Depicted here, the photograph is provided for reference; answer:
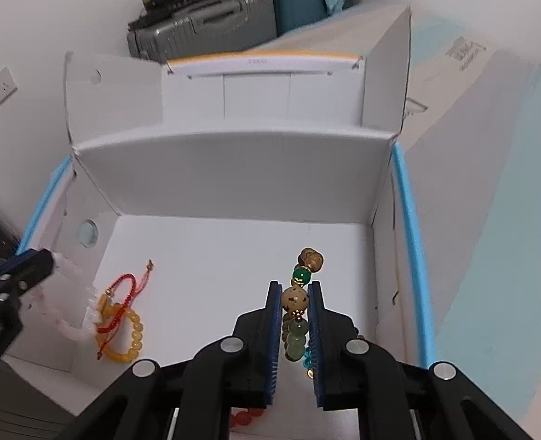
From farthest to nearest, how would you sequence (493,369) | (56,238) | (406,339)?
(56,238) > (493,369) > (406,339)

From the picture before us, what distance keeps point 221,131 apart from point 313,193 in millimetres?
107

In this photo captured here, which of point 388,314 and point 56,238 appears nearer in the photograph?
point 388,314

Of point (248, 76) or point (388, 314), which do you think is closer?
point (388, 314)

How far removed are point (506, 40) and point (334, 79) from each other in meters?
0.930

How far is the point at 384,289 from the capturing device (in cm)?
22.3

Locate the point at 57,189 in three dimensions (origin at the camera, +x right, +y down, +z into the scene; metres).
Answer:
(-0.233, -0.033, 0.242)

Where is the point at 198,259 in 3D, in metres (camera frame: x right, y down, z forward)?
(-0.079, 0.043, 0.303)

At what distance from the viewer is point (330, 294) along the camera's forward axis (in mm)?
262

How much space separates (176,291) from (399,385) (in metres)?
0.265

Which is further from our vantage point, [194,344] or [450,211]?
[450,211]

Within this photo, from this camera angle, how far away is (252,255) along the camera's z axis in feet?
0.979

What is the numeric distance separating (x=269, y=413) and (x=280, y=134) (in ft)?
0.780

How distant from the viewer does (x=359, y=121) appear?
1.369ft

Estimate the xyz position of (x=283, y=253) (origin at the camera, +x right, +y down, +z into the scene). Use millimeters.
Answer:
(13, 35, 295)

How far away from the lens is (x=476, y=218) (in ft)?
0.956

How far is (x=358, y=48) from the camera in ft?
2.114

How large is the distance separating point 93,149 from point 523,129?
30.20 inches

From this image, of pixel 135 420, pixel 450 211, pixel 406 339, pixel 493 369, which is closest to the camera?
pixel 135 420

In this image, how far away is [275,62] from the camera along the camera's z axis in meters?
0.404

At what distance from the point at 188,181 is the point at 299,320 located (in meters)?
0.214

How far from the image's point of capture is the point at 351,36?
2.272 ft

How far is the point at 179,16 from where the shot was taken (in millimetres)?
630
